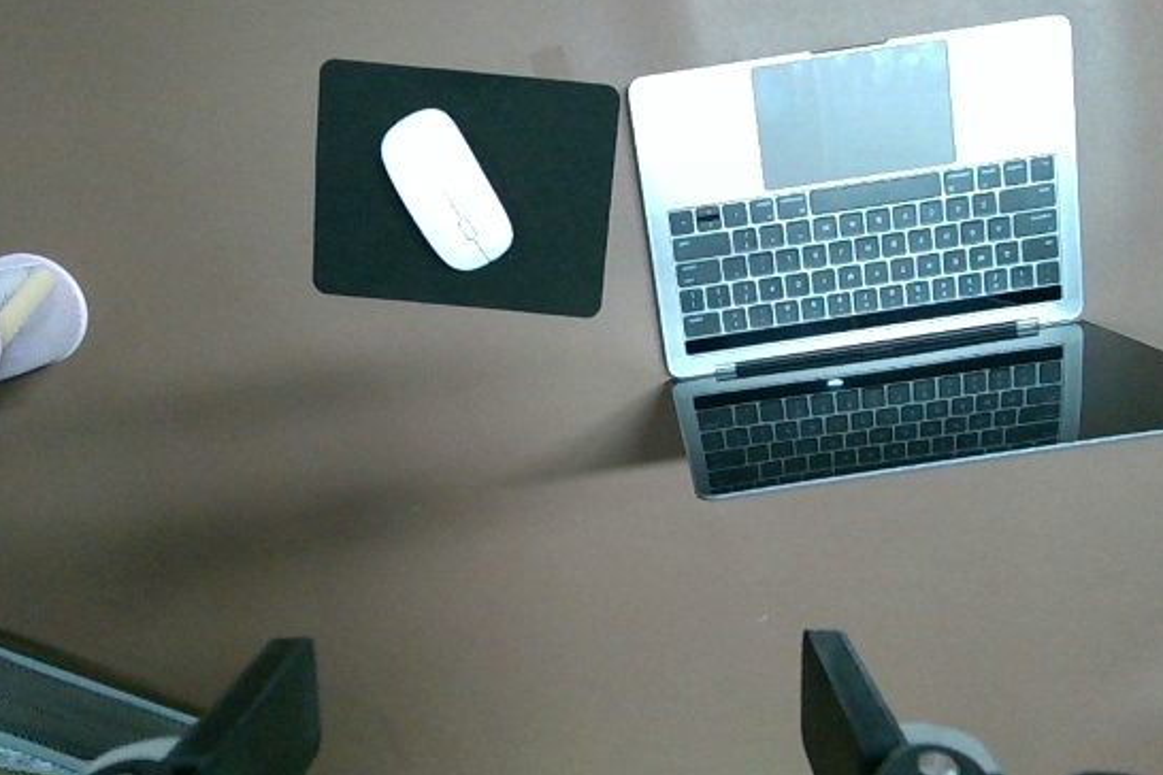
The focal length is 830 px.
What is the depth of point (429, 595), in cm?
62.8
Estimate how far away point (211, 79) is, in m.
0.560
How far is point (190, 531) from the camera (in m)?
0.618
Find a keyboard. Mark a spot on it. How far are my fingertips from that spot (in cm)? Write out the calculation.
Where the fingertips would meet: at (564, 653), depth: about 16.4 cm
Keyboard: at (965, 237), depth: about 57.8 cm
Forward = object depth - fingertip depth = 57.8 - 16.4 = 41.4 cm
Right of the fingertips: about 25.7 cm
Down from the fingertips: about -13.5 cm
Straight-line distance = sqrt(forward^2 + right^2 + down^2) = sqrt(41.4^2 + 25.7^2 + (-13.5)^2) = 50.6 cm
